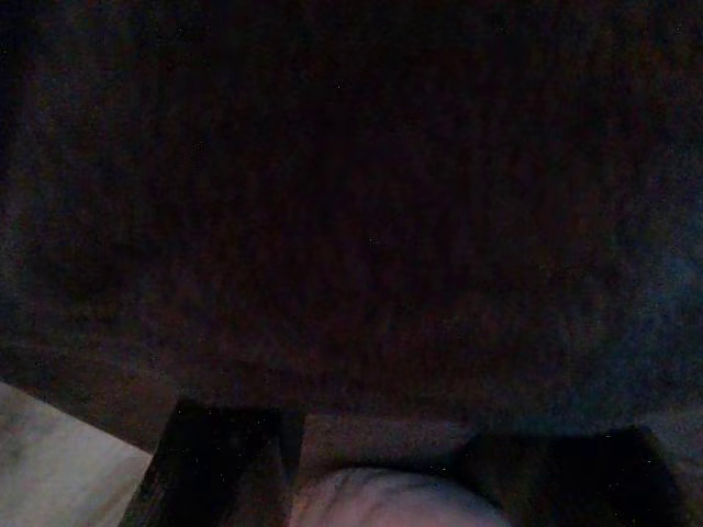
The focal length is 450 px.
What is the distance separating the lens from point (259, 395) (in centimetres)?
6.2

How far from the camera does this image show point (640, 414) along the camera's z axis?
2.43 inches

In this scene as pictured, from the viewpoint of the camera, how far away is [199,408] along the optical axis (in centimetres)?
6.1

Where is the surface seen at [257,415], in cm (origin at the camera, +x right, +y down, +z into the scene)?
(-1.4, 2.1, 6.1)

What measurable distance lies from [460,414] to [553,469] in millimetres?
16

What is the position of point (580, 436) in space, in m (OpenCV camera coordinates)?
(0.031, 0.024, 0.061)

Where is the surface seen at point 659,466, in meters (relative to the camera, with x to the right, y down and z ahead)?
(0.039, 0.026, 0.057)

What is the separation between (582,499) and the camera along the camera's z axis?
6.0 cm

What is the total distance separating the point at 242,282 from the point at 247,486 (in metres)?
0.028

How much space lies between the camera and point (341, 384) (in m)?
0.061

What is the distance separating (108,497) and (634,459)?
60.0cm

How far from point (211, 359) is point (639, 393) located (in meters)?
0.060

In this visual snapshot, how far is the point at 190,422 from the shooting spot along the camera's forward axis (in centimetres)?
6.1

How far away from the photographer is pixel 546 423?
0.062 metres

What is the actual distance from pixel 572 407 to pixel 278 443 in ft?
0.135

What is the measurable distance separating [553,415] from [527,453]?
10 millimetres

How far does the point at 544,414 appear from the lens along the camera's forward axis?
0.201 ft

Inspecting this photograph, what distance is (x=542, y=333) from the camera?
2.24 inches
